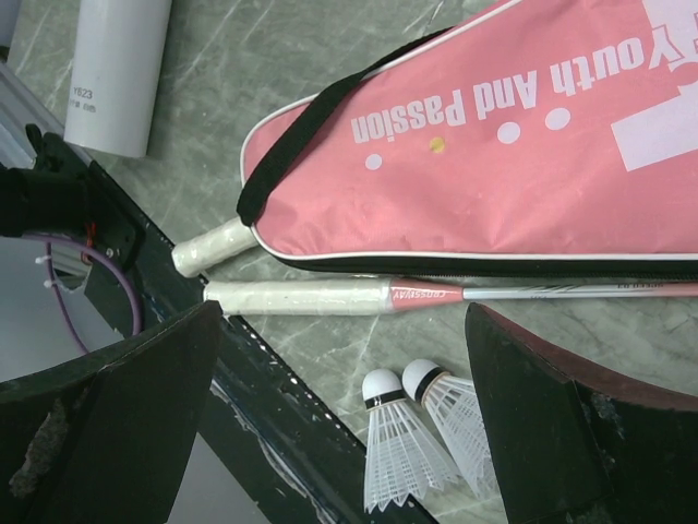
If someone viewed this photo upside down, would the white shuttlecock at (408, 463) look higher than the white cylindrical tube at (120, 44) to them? yes
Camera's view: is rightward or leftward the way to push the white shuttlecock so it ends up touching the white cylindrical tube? leftward
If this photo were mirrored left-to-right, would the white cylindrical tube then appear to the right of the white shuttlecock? yes
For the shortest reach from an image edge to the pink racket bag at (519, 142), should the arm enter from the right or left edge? right
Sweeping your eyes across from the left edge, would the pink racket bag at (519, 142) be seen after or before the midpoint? after
